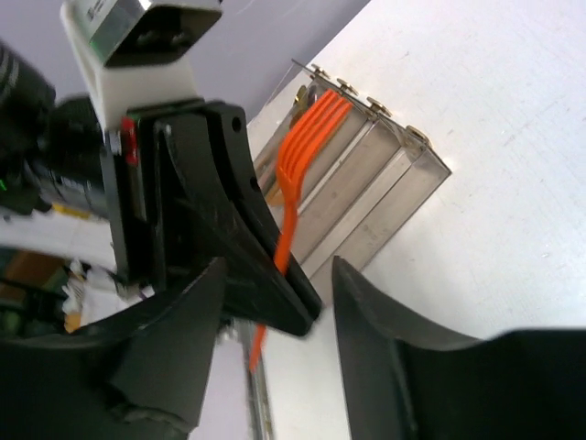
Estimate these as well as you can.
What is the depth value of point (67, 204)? 0.215 m from the camera.
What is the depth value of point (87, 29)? 0.147 m from the camera.
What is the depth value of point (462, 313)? 0.329 m from the camera.
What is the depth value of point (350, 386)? 0.100 m from the camera.
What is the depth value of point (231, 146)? 0.184 m from the camera.
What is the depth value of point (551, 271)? 0.292 m from the camera.
